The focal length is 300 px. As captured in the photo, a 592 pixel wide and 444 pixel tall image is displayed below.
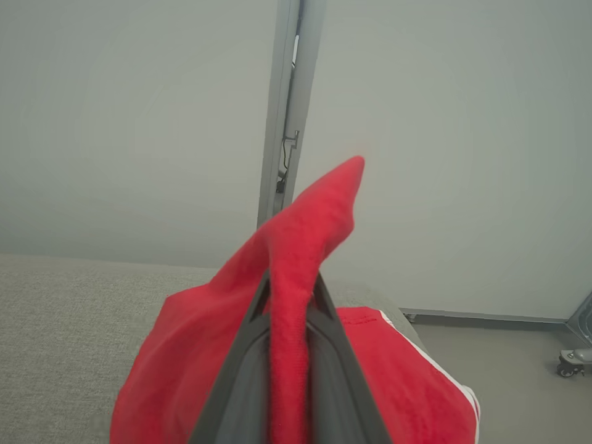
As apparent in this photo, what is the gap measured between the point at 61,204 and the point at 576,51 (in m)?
1.031

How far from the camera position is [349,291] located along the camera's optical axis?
1.391 feet

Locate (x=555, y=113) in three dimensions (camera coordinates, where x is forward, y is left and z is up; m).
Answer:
(0.619, -0.514, 0.216)

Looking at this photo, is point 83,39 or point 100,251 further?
point 100,251

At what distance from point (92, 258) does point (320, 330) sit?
748 mm

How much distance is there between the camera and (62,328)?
0.276m

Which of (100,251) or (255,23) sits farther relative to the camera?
(100,251)

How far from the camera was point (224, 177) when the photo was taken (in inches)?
24.34

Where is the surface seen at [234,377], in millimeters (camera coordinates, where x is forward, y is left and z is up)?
(59, 13, -32)

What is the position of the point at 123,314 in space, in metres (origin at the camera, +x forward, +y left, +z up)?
(0.306, 0.183, -0.098)

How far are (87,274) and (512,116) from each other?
0.780m

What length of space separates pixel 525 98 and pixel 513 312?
1.975 feet

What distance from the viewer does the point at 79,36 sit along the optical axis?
1.619 ft

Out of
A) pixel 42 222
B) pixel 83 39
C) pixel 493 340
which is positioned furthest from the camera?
pixel 493 340

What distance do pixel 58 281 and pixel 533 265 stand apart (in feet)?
3.314

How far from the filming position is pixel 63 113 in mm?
536

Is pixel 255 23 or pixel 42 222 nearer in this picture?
pixel 255 23

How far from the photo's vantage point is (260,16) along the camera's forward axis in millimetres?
516

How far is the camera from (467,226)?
2.379 ft

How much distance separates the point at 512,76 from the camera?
58.5cm

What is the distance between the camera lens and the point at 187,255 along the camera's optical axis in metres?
0.683

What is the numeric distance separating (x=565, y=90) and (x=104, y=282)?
85.4 cm

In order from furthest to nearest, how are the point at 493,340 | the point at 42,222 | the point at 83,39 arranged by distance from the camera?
1. the point at 493,340
2. the point at 42,222
3. the point at 83,39
